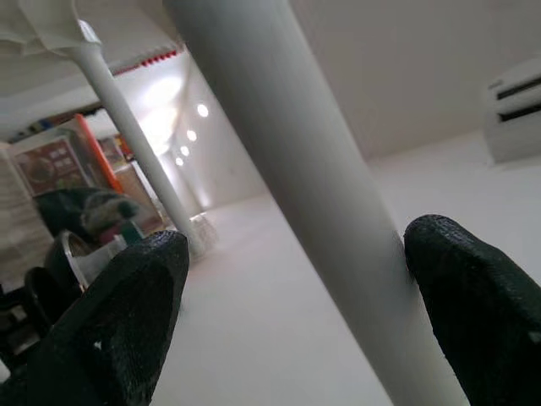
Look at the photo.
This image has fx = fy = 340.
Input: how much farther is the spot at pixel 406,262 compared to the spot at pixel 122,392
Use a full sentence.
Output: Behind the spot at pixel 122,392, at a greater camera distance, sits the spot at pixel 406,262, by 2.9cm.
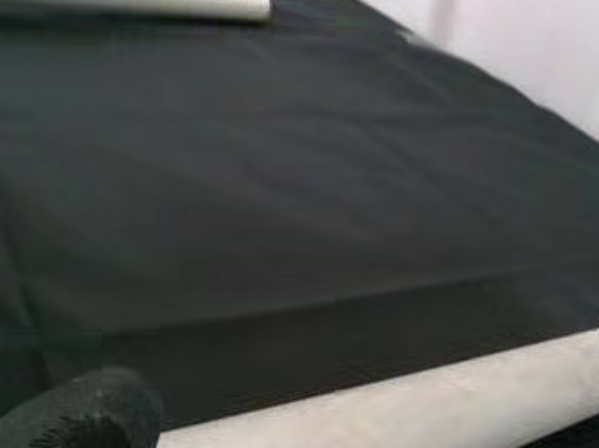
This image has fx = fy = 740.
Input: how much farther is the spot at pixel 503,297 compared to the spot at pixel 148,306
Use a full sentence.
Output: Behind the spot at pixel 148,306, at a greater camera distance, sits the spot at pixel 503,297, by 6.3cm.
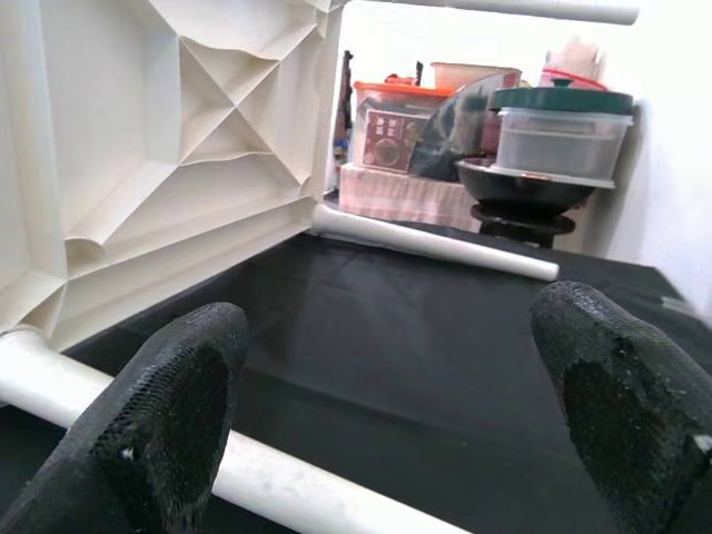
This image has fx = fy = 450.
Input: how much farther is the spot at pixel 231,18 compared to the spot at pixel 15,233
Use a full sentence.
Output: Behind the spot at pixel 15,233, at a greater camera distance, sits the spot at pixel 231,18, by 14.2cm.
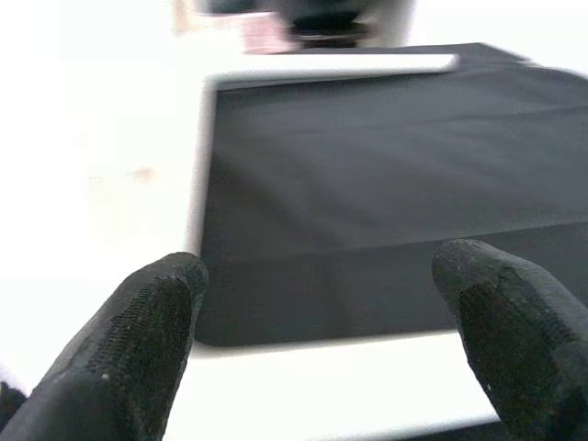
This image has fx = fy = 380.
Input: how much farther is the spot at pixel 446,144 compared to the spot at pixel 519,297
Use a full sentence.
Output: Behind the spot at pixel 519,297, at a greater camera distance, sits the spot at pixel 446,144, by 34.9cm.
